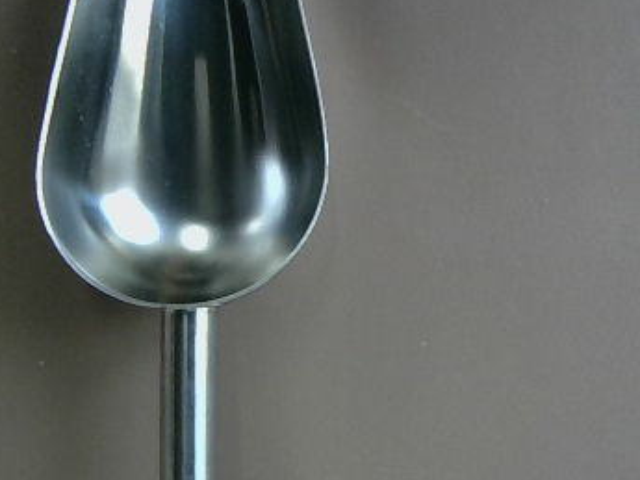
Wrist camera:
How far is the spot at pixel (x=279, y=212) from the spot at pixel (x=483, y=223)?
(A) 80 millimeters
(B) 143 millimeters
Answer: (A) 80 millimeters
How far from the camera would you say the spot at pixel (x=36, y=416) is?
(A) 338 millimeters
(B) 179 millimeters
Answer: (A) 338 millimeters
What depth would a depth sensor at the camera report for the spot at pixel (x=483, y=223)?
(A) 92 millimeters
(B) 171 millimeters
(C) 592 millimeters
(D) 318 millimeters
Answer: (D) 318 millimeters
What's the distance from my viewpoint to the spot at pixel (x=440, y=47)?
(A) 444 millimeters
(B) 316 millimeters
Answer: (B) 316 millimeters
